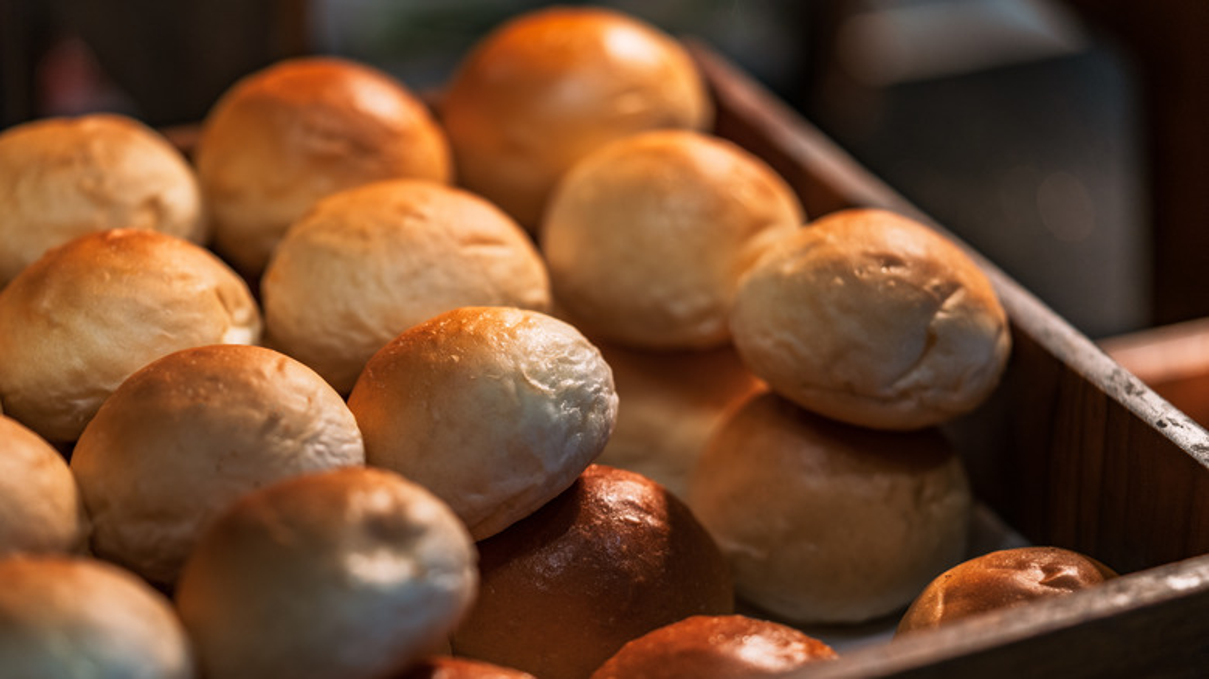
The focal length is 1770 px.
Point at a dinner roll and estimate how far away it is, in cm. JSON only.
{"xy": [202, 447], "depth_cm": 43.6}
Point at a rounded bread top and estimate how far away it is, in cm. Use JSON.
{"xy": [306, 148], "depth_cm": 58.6}
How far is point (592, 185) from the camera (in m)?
0.580
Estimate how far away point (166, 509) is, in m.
0.436
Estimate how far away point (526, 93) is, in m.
0.628
